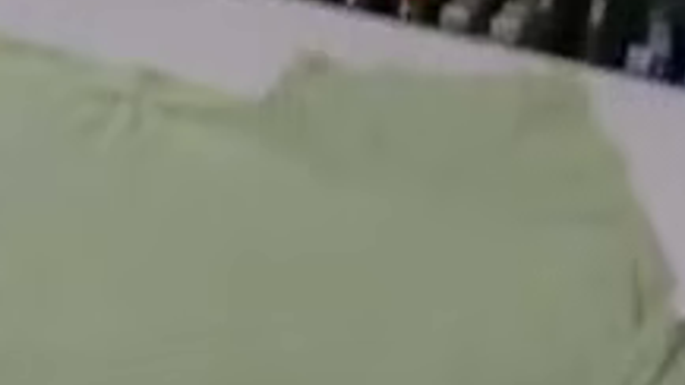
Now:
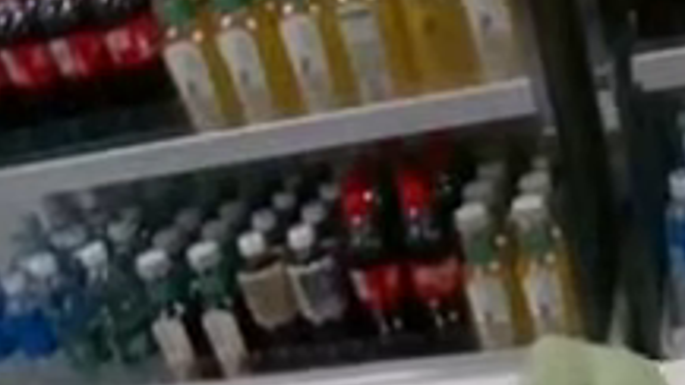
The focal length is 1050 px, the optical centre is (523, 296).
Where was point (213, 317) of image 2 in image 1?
hidden
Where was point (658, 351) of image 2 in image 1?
hidden
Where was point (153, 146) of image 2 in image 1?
out of view
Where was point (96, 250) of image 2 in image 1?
out of view
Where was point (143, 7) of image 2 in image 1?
out of view
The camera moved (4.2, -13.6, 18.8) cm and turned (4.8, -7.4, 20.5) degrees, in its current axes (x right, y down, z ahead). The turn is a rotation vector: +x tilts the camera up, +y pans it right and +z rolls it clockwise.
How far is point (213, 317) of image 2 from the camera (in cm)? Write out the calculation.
In image 1: hidden, so can't triangulate
Estimated depth ≈ 133.3 cm
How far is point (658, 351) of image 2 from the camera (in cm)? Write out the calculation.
In image 1: hidden, so can't triangulate
Estimated depth ≈ 119.0 cm
